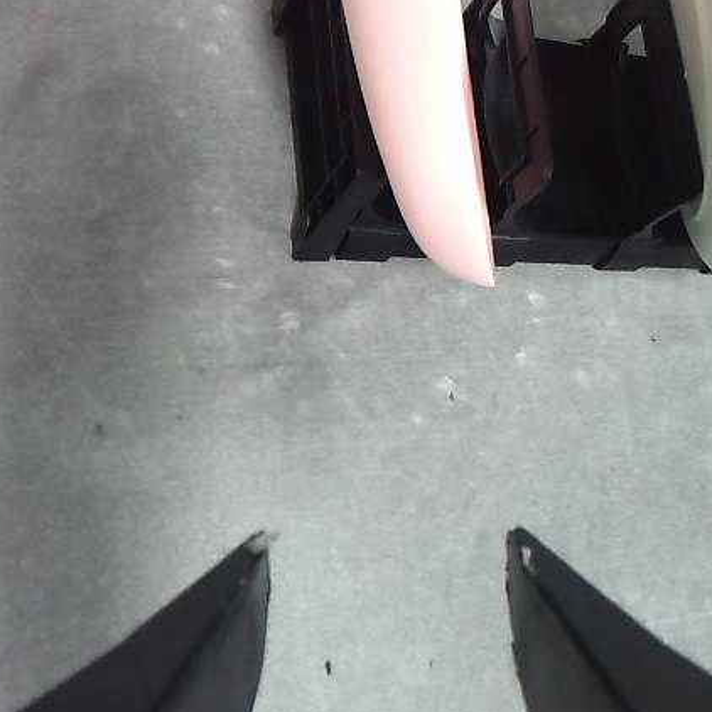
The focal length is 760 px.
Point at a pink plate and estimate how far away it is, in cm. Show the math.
Pixel: (420, 118)
Edges: (373, 132), (475, 117)
Apparent span = √((475 - 373)² + (132 - 117)²) = 103 px
True span ≈ 3.0 cm
Distance from the camera = focal length · true span / apparent span = 760 · 3.0 / 103 = 22.1 cm
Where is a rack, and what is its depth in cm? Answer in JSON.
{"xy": [581, 154], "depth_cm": 38.2}
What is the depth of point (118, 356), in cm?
29.1
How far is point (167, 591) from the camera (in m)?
0.280
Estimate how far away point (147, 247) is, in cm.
30.5
